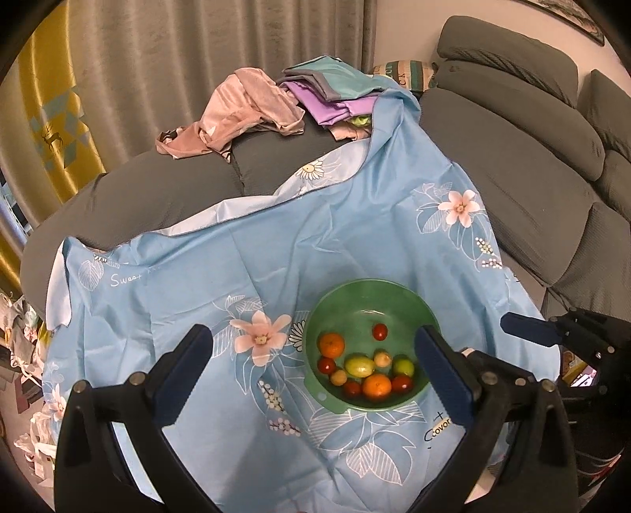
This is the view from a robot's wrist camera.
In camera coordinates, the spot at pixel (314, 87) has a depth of 511 mm.
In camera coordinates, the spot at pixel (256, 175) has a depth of 555 mm.
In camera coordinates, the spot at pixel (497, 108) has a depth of 502 mm.
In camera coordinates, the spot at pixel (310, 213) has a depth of 544 mm.
